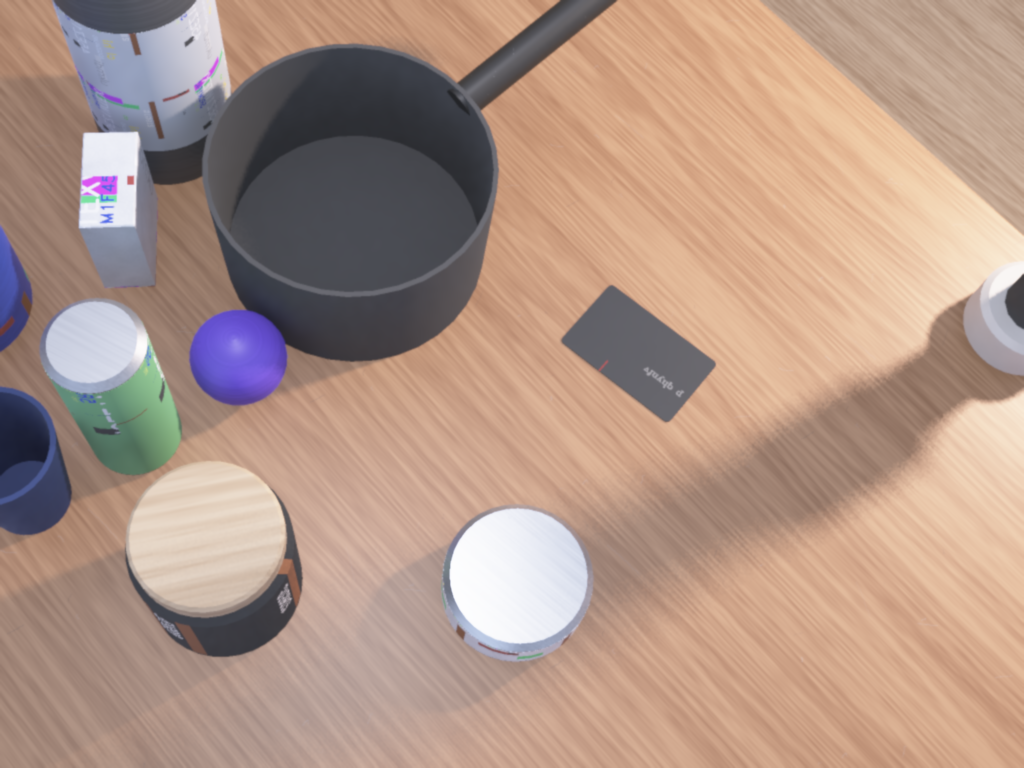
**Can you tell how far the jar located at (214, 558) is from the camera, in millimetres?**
666 millimeters.

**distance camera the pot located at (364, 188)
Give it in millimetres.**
868 millimeters.

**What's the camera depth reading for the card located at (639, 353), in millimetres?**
842 millimeters.

